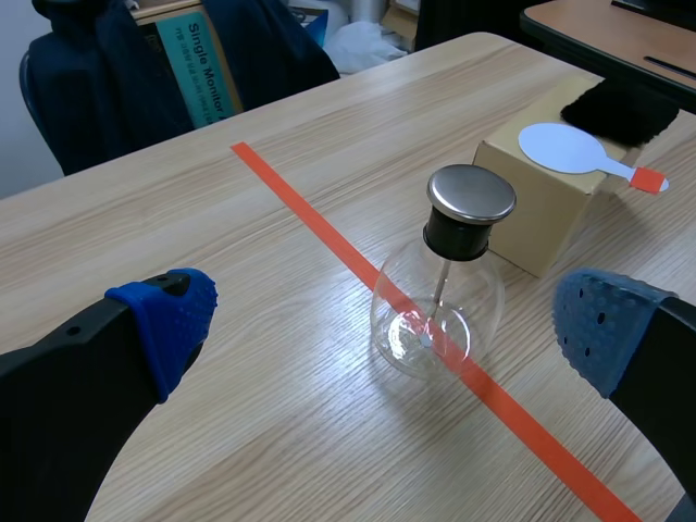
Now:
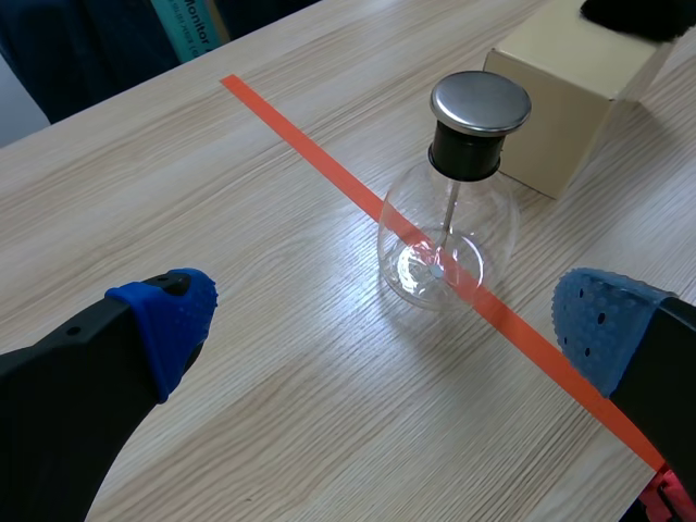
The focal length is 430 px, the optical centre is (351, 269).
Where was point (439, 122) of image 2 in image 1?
[434, 208]
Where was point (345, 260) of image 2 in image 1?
[338, 324]
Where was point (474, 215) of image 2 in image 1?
[463, 289]
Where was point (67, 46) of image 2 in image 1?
[92, 106]
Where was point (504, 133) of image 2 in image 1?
[492, 222]
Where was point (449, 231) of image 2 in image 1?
[439, 303]
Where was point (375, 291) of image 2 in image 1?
[366, 357]
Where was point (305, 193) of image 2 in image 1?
[303, 257]
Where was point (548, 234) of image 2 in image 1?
[532, 310]
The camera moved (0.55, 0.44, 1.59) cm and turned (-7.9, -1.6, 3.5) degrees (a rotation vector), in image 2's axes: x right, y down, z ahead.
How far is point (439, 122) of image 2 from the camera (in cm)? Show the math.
In image 1: (434, 208)
Lens distortion: small
Corrected for the turn = (434, 208) rotated by (7.9, 1.6, -3.5) degrees = (443, 140)
Shift in y = 140 − 122 = 18 px
Pixels from centre = 140 − 269 = -129 px
Depth = (focal length × move down − pixels from centre × move ahead) / shift = (430 × 0.44 − (-129) × 1.59) / 18 = (189.2 − (-205.11)) / 18 = 394.31 / 18 = 21.9 cm
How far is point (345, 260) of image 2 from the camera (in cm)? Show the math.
In image 1: (338, 324)
Lens distortion: small
Corrected for the turn = (338, 324) rotated by (7.9, 1.6, -3.5) degrees = (352, 265)
Shift in x = 352 − 345 = 7 px, too small to triangulate
Depth ≈ 34.5 cm
